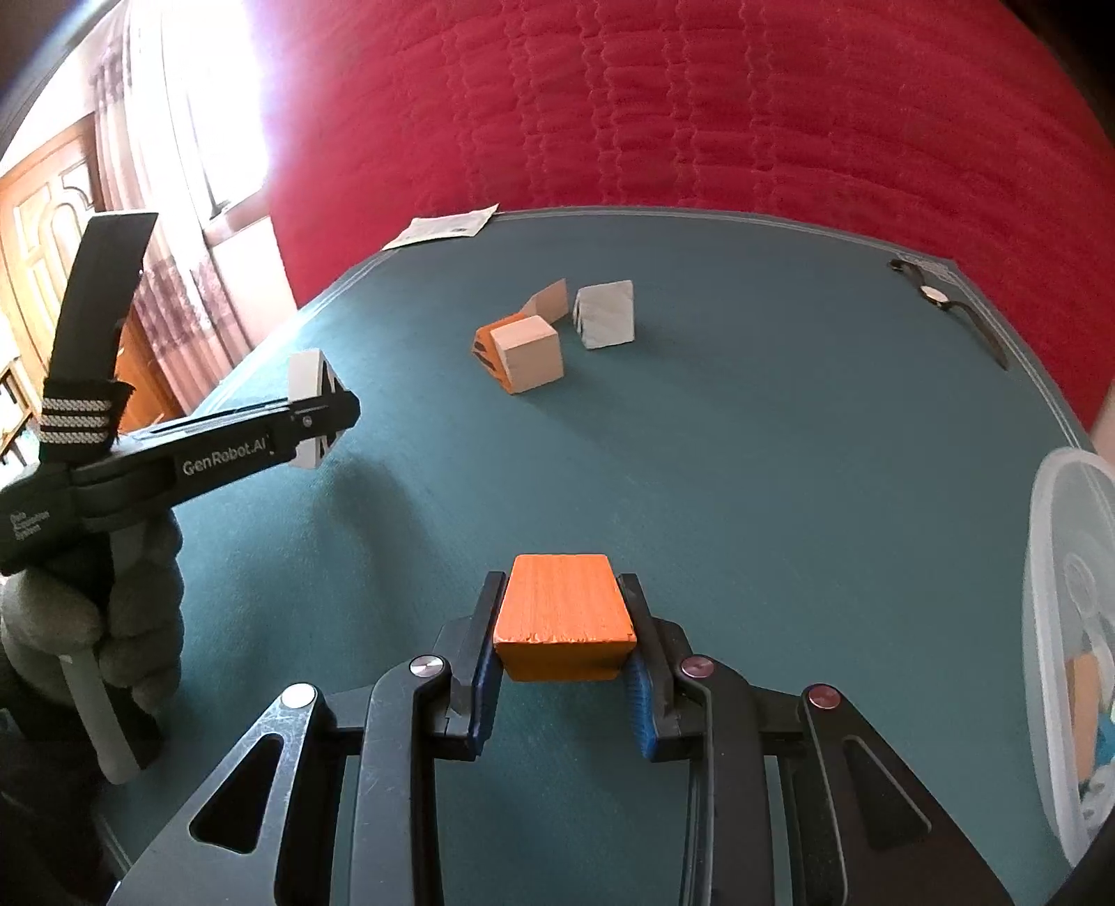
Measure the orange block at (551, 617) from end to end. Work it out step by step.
Actual span ≈ 2.9 cm
Opposite edges: (498, 618), (630, 617)
Span in pixels = √((630 - 498)² + (618 - 617)²) = 132 px
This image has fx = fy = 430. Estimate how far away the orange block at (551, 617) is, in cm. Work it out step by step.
Distance = focal length × actual span / span in pixels = 430 × 2.9 / 132 = 9.4 cm
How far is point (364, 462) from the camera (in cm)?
20.9
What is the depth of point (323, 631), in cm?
14.6
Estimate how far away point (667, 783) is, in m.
0.10
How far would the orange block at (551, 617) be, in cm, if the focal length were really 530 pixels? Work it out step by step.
Distance = focal length × actual span / span in pixels = 530 × 2.9 / 132 = 11.6 cm
